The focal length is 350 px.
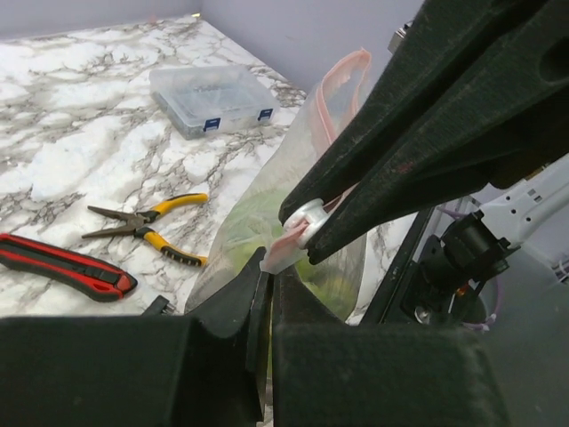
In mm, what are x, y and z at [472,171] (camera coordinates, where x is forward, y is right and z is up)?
(130, 70, 17)

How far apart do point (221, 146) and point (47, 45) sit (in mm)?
344

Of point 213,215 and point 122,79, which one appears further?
point 122,79

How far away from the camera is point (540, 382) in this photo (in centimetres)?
51.8

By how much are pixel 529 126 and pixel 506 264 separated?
1.395ft

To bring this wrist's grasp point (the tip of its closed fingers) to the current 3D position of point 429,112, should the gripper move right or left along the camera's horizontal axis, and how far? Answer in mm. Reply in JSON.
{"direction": "right", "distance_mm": 43}

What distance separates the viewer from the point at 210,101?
582 millimetres

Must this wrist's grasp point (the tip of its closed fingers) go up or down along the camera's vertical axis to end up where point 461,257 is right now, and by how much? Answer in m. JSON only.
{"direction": "down", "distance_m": 0.037}

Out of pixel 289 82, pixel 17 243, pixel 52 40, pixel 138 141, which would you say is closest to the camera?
pixel 17 243

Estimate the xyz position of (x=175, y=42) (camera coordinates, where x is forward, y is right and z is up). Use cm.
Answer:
(74.7, -24.1, 37.9)

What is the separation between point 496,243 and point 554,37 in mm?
439

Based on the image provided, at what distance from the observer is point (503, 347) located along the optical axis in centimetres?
53.7

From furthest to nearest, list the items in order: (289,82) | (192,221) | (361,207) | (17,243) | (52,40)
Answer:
(289,82)
(52,40)
(192,221)
(17,243)
(361,207)

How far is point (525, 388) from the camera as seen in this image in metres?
0.502

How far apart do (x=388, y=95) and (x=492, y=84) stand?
0.025 m

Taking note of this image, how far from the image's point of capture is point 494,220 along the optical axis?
45.2 cm

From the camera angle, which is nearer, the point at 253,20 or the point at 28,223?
the point at 28,223

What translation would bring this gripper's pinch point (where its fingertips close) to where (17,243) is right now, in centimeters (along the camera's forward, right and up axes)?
(20.6, -27.2, -0.8)

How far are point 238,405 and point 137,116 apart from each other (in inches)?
22.82

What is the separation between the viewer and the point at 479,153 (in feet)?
0.352

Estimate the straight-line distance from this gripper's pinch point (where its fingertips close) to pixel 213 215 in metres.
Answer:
0.356

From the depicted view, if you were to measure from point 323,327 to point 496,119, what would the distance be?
75mm

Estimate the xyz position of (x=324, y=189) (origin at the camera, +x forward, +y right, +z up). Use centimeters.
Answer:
(10.5, 1.1, 0.9)

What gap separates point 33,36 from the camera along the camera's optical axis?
591mm

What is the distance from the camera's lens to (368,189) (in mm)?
97

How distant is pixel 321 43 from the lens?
0.772m

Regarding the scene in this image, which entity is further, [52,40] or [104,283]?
[52,40]
